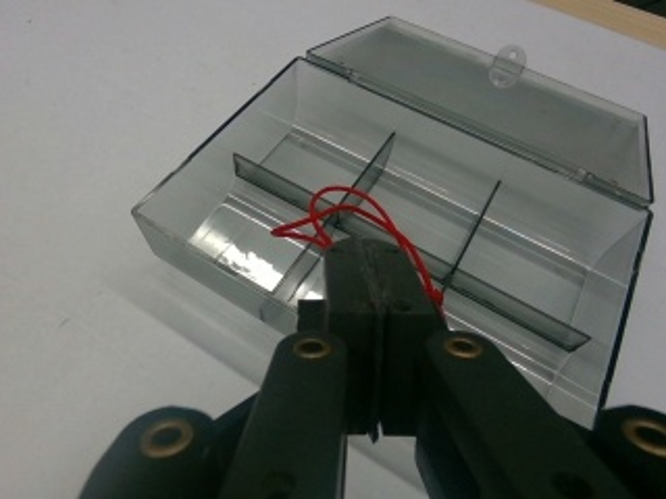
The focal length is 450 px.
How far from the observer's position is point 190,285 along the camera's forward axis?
21.3cm

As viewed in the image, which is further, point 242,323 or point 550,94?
point 550,94

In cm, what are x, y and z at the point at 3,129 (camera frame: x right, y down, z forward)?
(-19.1, -6.9, 25.6)

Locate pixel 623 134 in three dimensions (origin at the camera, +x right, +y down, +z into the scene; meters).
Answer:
(0.182, -0.073, 0.286)

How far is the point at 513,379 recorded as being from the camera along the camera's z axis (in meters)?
0.065

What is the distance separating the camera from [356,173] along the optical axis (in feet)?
0.840

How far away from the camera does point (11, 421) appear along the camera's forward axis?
17.5 cm

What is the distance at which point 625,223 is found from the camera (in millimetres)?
208

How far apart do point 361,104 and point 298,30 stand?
0.411 feet

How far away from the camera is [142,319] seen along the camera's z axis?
7.94 inches

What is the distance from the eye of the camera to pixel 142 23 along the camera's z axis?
32.0cm

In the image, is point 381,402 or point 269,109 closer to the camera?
point 381,402

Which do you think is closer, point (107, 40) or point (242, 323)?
point (242, 323)

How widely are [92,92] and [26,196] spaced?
85 millimetres

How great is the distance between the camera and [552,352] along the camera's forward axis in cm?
20.4

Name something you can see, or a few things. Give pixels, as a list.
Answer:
- clear box [465, 156]

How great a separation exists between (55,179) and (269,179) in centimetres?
12.0

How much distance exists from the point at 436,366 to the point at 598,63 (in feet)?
1.169
